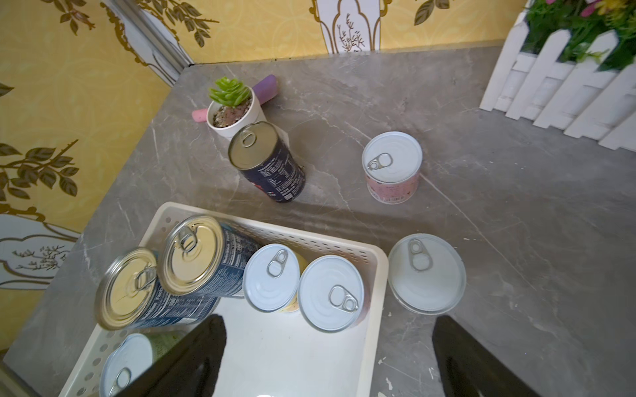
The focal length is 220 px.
The lateral shift required before the jaws line up with the white perforated basket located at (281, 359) is 0.057 m left.
The photo places the pink can located at (392, 154) at a depth of 0.296 m.
The dark-labelled can located at (259, 153) is located 0.243 m from the end effector's fingertips.
To grasp the pink can located at (392, 154), the jaws have to slide right.
In the wrist view, the vertical jog that puts the tool tip in line with the pink can located at (392, 154) is 0.005 m up.
For pointing at the white perforated basket, the required shift in the wrist image is down.
